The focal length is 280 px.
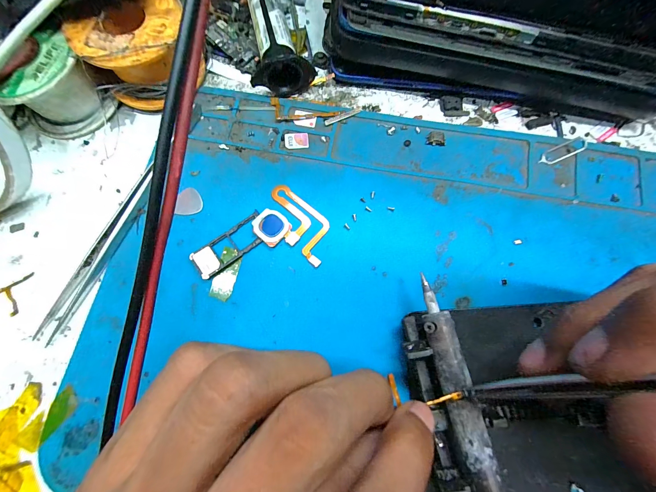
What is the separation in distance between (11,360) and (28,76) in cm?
12.7

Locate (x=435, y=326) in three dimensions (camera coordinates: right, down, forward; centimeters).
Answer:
(4.1, 3.1, 10.8)

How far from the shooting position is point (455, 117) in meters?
0.155

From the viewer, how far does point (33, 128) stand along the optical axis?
152 millimetres

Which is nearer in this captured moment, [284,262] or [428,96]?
[284,262]

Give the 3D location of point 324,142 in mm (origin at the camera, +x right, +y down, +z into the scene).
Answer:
(-2, -55, 150)

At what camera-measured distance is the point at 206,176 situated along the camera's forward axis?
14.6 centimetres

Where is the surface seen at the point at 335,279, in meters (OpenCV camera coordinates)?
(0.003, 0.016, 0.134)

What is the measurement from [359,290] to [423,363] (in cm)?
4.0

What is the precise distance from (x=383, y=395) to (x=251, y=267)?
0.082 m

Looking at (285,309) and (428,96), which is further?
(428,96)

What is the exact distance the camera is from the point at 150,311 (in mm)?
93

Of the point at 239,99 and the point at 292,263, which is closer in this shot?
the point at 292,263

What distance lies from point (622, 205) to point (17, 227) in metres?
0.301

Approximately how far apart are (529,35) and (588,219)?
9.0 centimetres

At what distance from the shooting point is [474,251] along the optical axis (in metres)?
0.136

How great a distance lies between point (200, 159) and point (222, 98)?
39 mm

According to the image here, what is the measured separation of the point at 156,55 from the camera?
128 mm

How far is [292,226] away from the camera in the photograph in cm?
13.7

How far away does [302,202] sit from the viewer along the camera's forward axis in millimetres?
142

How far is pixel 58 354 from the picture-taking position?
0.127 meters
